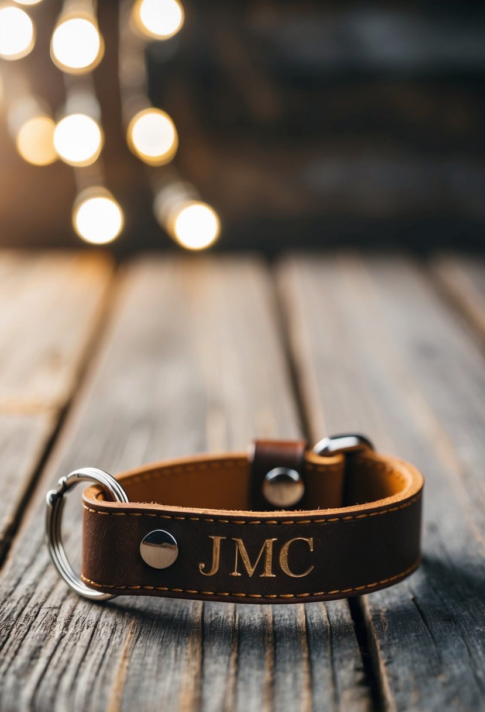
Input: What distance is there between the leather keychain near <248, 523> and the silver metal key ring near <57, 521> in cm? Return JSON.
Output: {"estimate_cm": 5.6}
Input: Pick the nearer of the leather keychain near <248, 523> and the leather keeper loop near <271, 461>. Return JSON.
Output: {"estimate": "leather keychain"}
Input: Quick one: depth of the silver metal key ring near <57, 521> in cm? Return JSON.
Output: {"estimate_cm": 30.4}
